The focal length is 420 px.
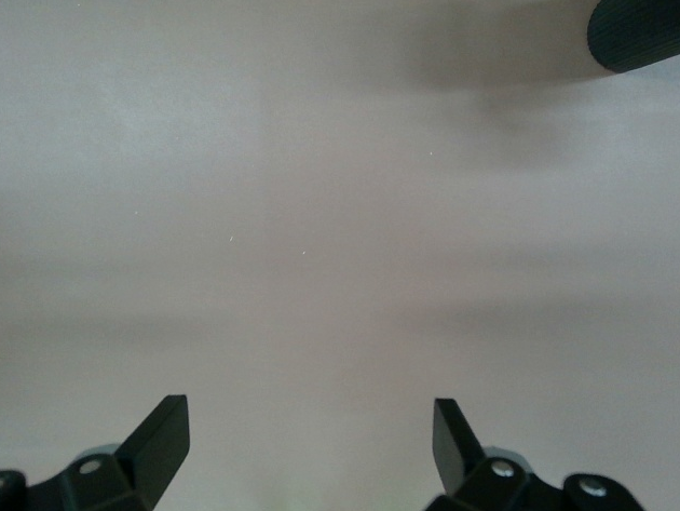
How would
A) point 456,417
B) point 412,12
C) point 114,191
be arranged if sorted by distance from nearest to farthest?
1. point 456,417
2. point 412,12
3. point 114,191

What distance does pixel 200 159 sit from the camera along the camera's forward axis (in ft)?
1.771

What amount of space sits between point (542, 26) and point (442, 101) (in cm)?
14.5

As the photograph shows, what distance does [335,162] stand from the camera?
53.8 centimetres

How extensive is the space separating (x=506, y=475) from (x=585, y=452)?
65.8 cm

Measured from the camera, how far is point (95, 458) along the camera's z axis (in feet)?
0.371

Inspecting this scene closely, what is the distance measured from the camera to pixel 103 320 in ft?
1.936

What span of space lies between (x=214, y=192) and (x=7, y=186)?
0.909 feet

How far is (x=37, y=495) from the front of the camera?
0.103 meters

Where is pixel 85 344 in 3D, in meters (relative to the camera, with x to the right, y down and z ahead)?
(-0.366, 0.128, 0.598)

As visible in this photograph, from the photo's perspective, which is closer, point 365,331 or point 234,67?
point 234,67

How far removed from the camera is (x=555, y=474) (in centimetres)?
62.8

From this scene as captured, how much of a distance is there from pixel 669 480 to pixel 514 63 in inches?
25.67

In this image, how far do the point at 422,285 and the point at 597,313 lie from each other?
0.247 metres

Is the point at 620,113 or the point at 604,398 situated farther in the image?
the point at 604,398

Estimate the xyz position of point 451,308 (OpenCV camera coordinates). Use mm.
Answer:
(154, 73, 576)

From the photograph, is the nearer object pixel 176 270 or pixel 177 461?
pixel 177 461

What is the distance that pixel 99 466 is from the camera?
107 mm

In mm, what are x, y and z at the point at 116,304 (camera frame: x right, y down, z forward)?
(-314, 68, 585)

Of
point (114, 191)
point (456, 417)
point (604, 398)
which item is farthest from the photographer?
point (604, 398)

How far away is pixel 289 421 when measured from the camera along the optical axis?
2.030 feet

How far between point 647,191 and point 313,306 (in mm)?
464

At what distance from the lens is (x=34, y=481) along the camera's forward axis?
0.648m
